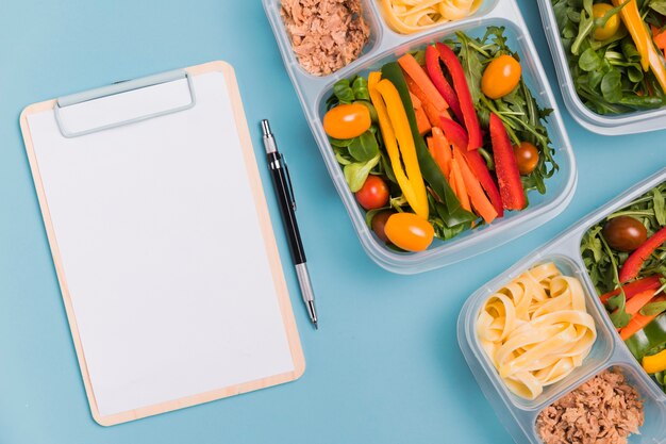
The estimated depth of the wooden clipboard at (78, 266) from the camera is 713 millimetres.
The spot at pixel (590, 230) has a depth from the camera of 718 millimetres.
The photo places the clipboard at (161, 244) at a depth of 715 millimetres.
